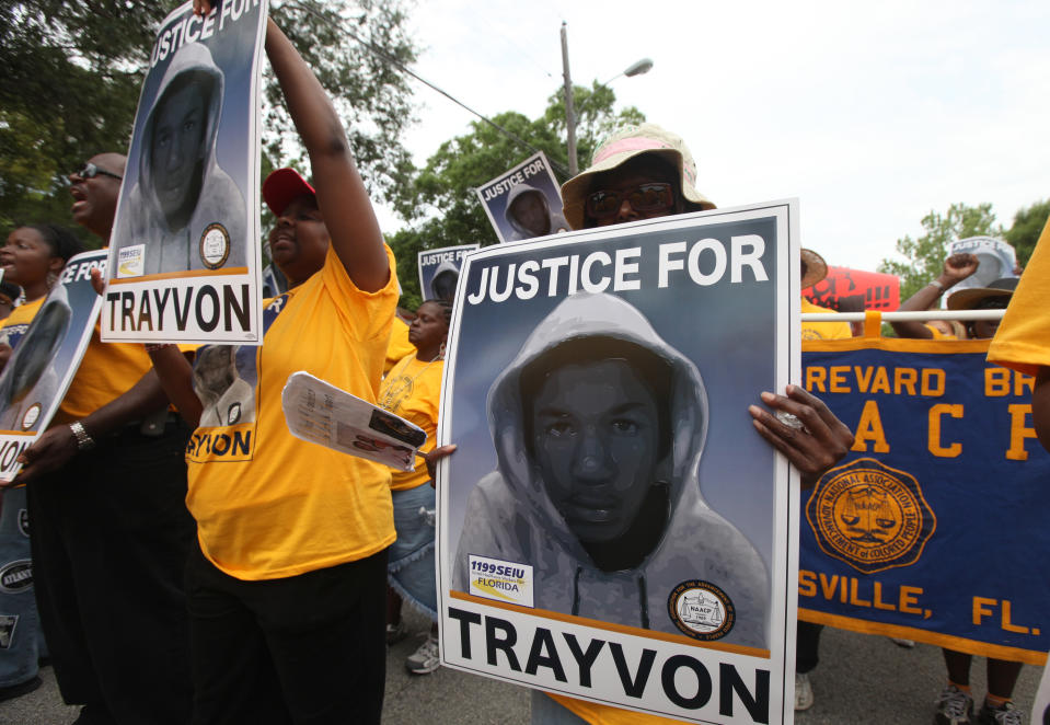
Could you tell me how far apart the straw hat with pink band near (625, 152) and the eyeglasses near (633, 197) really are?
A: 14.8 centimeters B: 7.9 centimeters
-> B
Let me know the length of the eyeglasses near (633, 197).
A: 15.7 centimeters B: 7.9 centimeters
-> A
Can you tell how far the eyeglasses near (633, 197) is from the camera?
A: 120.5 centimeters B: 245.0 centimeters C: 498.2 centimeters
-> A
